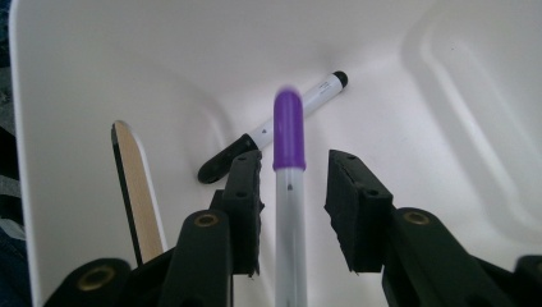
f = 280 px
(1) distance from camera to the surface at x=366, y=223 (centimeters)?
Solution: Looks like 7.3 cm.
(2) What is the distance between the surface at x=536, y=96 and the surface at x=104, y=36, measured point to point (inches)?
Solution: Looks like 10.0 in.
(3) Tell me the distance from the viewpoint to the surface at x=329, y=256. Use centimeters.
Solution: 19.3 cm, roughly.
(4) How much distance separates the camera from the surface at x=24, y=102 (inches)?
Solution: I'd estimate 3.0 in.
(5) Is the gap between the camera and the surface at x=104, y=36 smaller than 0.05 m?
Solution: no
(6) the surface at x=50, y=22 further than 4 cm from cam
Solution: yes
